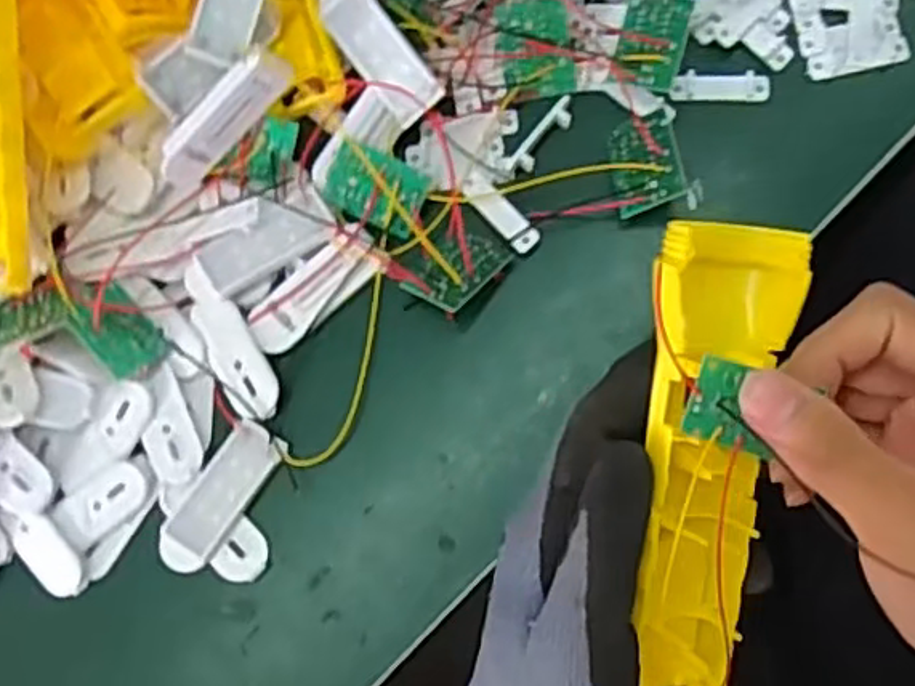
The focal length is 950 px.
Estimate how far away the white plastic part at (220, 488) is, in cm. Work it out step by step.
Edge pixels: (268, 431), (168, 568)
Physical size ≈ 6.2 cm
Apparent size = sqrt((268 - 168)^2 + (568 - 431)^2) = 170 px
Depth = focal length * physical size / apparent size = 950 * 6.2 / 170 = 34.6 cm
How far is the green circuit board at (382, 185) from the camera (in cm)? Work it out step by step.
Edge pixels: (327, 170), (422, 209)
Physical size ≈ 3.8 cm
Apparent size = sqrt((422 - 327)^2 + (209 - 170)^2) = 103 px
Depth = focal length * physical size / apparent size = 950 * 3.8 / 103 = 35.0 cm
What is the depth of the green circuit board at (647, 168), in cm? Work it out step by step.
Edge pixels: (630, 117), (648, 214)
Physical size ≈ 3.6 cm
Apparent size = sqrt((648 - 630)^2 + (214 - 117)^2) = 99 px
Depth = focal length * physical size / apparent size = 950 * 3.6 / 99 = 34.5 cm
